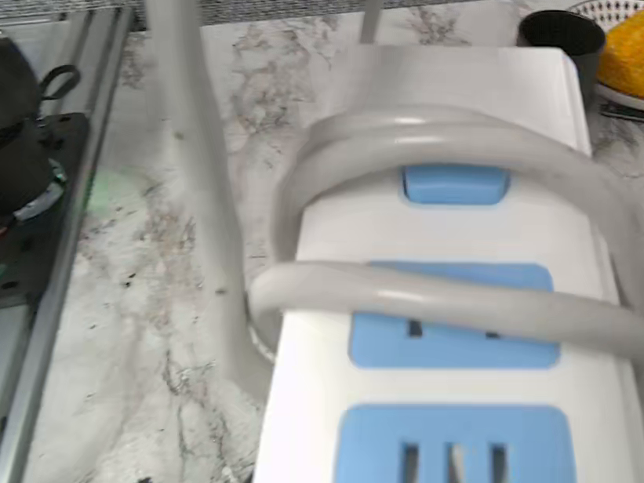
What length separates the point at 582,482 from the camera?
0.070 meters

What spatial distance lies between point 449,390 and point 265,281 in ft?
0.112

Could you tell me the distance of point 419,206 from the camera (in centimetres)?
9.7

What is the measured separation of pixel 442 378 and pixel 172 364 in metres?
0.341

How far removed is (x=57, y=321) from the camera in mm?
439

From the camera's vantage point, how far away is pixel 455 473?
0.249ft

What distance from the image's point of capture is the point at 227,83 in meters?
0.607

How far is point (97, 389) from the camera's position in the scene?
39.5cm

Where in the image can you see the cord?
(451,299)

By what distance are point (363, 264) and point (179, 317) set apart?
35.0 centimetres

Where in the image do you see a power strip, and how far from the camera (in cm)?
(451, 470), 7.5 cm

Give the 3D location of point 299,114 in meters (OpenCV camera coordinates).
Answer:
(-0.019, -0.125, 0.563)

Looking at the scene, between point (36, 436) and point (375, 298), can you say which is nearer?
point (375, 298)

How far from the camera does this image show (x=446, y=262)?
0.292 ft

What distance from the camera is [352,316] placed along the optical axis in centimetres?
8.9

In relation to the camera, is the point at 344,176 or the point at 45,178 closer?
the point at 344,176

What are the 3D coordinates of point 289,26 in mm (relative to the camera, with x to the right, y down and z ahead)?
(-36, -255, 677)

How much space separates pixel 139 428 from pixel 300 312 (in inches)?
12.35

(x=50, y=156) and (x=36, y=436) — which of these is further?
(x=50, y=156)
